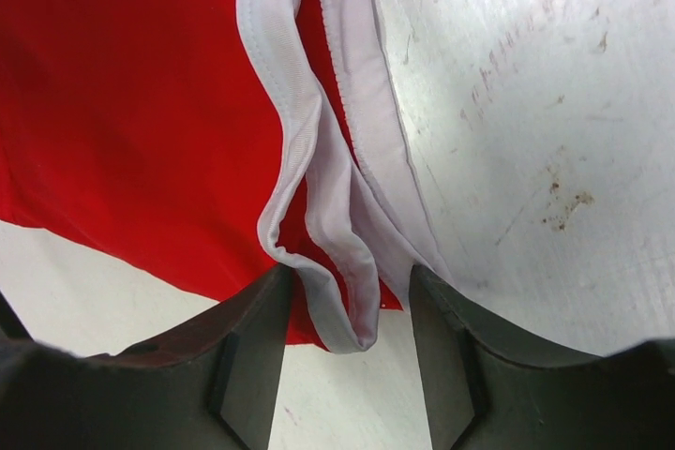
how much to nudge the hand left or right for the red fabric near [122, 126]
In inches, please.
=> Left 3.7 inches.
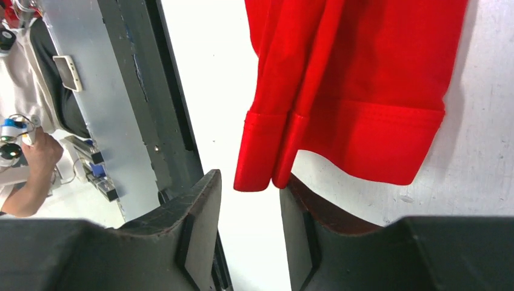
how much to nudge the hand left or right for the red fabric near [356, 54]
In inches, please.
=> Right 1.9 inches.
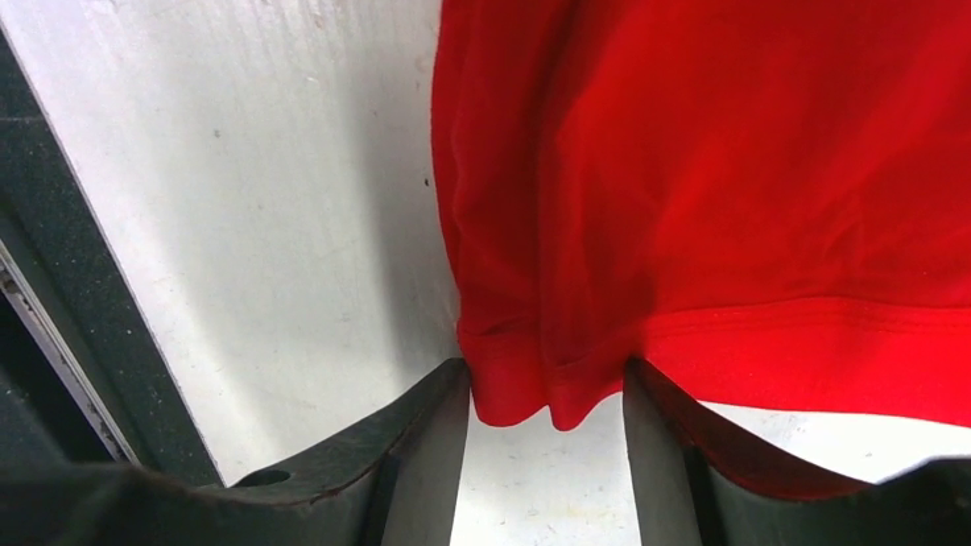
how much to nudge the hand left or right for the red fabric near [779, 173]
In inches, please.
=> Right 2.0 inches.
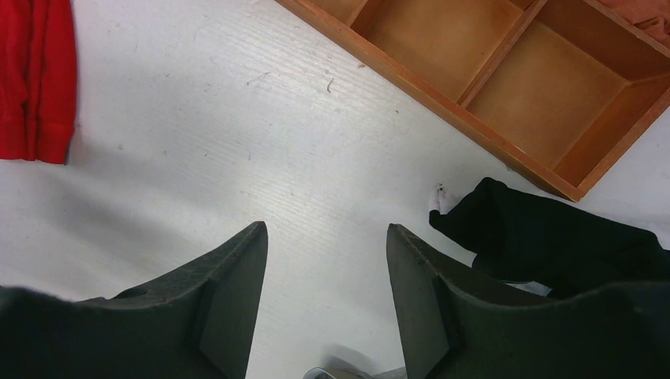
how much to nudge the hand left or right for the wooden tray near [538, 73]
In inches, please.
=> Right 5.7 inches.
